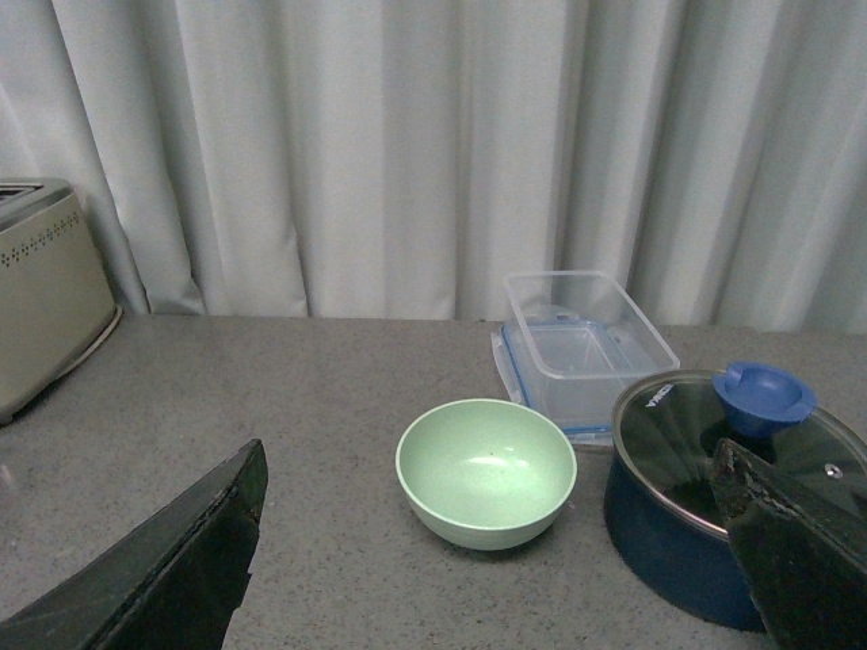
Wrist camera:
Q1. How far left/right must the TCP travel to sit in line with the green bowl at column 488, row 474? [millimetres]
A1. It comes to 36 millimetres right.

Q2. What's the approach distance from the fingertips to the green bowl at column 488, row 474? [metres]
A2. It's 0.26 metres.

